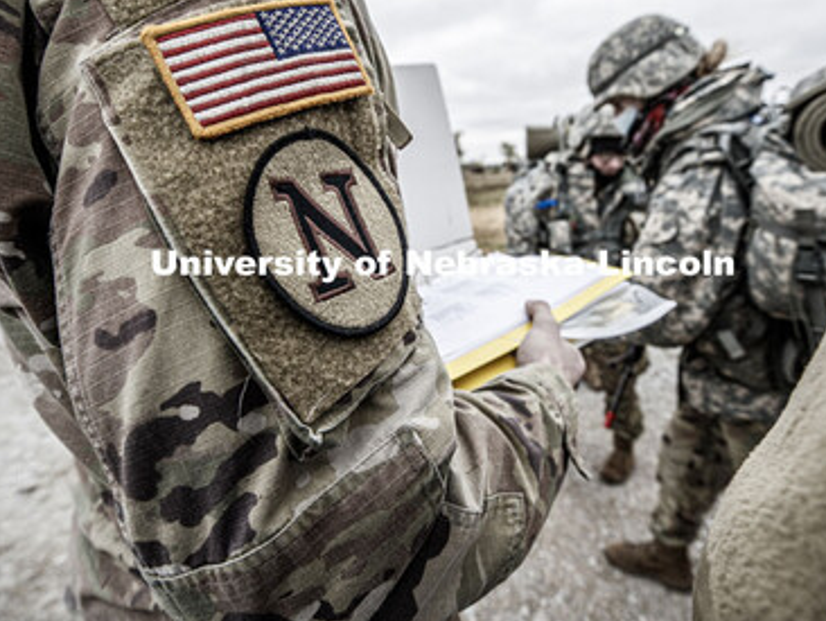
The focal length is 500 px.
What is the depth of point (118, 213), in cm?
42.2
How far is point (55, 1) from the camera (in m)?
0.435
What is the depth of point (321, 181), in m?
0.441
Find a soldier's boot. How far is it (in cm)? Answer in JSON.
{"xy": [653, 563], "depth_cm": 136.9}
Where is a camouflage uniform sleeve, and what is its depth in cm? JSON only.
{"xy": [691, 233], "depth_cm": 116.2}
